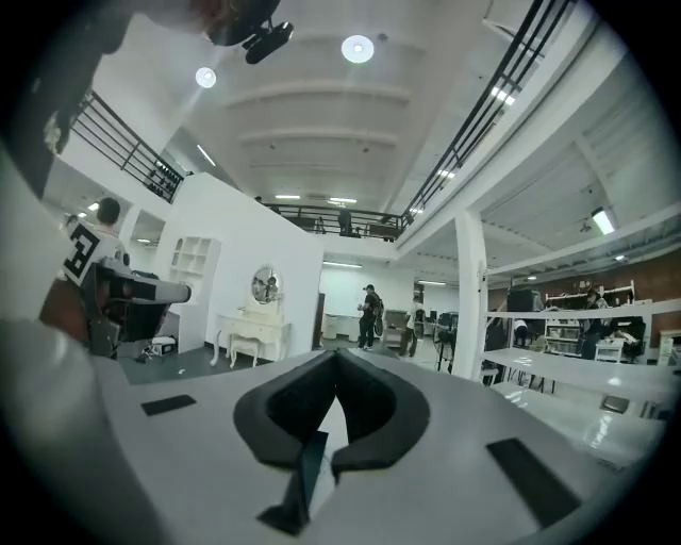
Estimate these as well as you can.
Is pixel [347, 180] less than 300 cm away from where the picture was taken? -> No
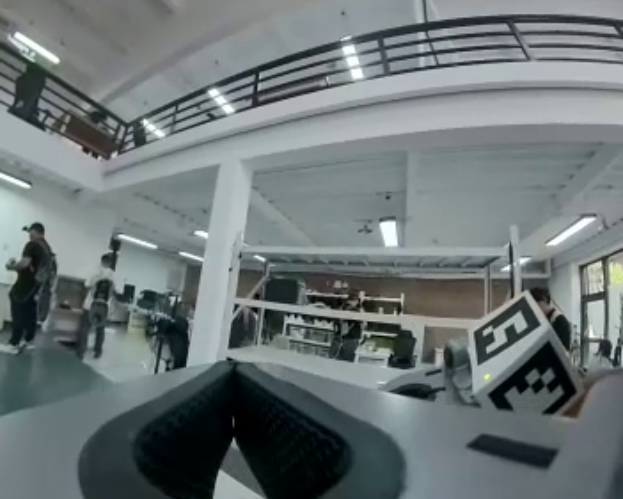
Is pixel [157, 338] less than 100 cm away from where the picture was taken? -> No
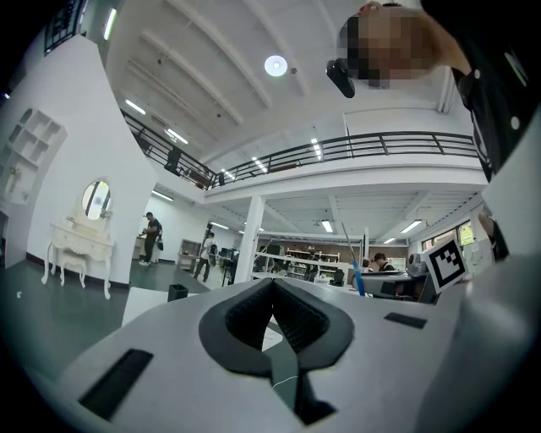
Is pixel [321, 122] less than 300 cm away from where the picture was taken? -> No
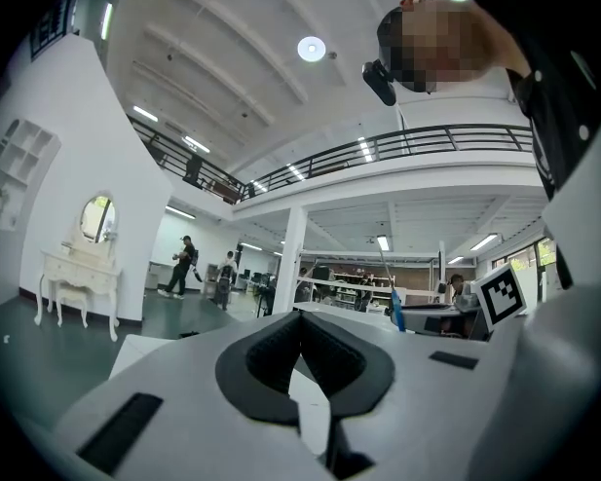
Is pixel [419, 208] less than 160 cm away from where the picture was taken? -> No
